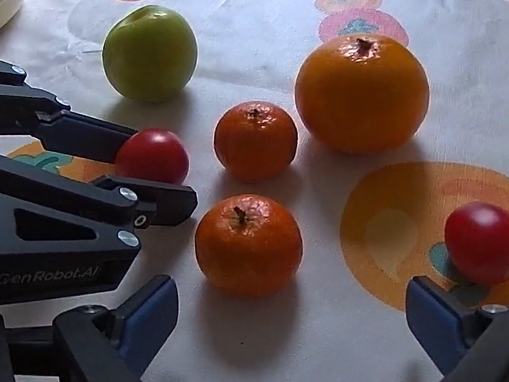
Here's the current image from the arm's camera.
whats closer to the camera the orange located at [363, 90] or the green apple located at [149, 58]
That's the orange.

Does the orange located at [363, 90] surpass 40 millimetres in width? (yes/no)
yes

How far from the green apple located at [149, 58] is the orange located at [363, 90]?
Around 110 millimetres, point to point.

